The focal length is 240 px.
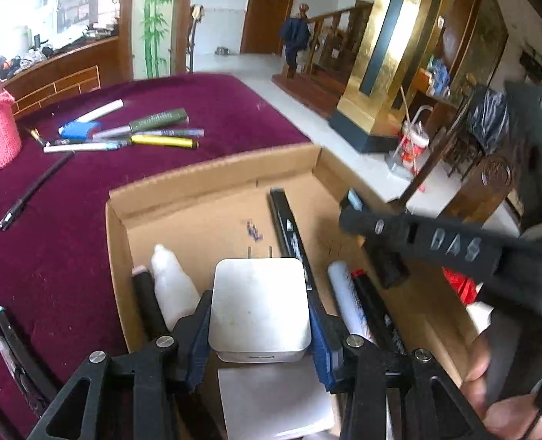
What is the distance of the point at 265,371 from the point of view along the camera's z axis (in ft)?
0.331

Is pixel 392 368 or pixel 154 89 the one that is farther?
pixel 154 89

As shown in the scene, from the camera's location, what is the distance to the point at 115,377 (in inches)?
2.09

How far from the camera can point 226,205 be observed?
202 millimetres

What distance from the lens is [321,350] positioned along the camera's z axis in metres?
0.077

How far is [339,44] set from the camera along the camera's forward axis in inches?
101.85

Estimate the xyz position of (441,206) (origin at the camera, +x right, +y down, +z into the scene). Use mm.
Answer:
(1498, -140, 1688)

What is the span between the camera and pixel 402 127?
1838mm

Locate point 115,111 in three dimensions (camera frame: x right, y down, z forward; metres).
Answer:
(-0.255, -0.187, 0.303)

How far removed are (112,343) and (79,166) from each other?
218 mm

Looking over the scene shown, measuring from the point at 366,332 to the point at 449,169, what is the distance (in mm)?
3125

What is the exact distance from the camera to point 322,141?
1.885 m

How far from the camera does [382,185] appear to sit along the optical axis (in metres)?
1.662

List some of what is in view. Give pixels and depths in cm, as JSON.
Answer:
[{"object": "white square plug adapter", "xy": [260, 309], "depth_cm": 9.8}, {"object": "shallow brown cardboard box", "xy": [209, 189], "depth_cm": 19.5}]

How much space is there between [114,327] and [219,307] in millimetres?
93

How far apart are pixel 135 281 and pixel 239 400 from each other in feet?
0.322

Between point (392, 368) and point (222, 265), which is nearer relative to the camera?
point (392, 368)

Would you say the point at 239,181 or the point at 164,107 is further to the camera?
the point at 164,107
